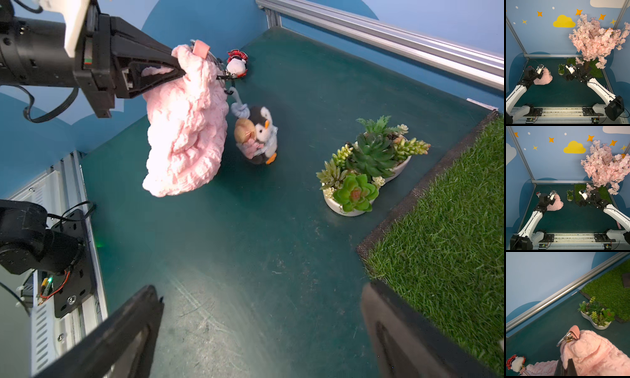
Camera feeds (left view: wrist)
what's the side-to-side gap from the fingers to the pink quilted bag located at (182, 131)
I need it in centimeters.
left by 8.5 centimeters
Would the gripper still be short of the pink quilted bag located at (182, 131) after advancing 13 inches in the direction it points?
no
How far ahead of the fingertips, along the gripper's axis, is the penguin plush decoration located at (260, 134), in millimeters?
296 millimeters
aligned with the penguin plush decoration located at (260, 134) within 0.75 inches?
yes
